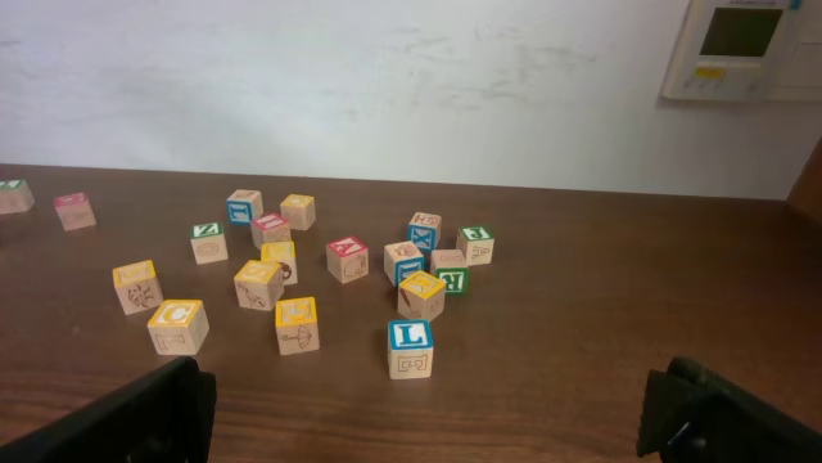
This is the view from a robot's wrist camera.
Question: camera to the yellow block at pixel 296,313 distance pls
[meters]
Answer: 0.32 meters or so.

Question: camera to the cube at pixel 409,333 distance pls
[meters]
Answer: 0.31 meters or so.

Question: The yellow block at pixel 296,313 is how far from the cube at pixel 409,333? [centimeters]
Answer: I'd say 9 centimeters.

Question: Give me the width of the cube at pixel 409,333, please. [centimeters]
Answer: The cube at pixel 409,333: about 3 centimeters.

